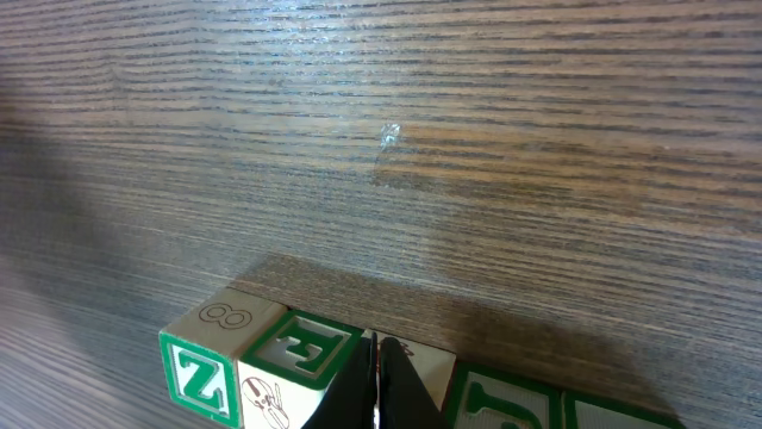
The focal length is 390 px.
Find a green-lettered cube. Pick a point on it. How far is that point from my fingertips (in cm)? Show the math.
Where the fingertips would meet: pixel (376, 355), depth: about 9.5 cm
Green-lettered cube: pixel (498, 400), depth: about 10.4 cm
Ahead = object depth - fingertip depth = 10.4 - 9.5 = 0.9 cm
Right of the fingertips: about 3.3 cm
Down from the fingertips: about 1.6 cm
Straight-line distance = sqrt(ahead^2 + right^2 + down^2) = sqrt(0.9^2 + 3.3^2 + 1.6^2) = 3.8 cm
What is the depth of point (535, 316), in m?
0.105
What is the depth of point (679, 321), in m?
0.092
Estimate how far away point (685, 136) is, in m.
0.080
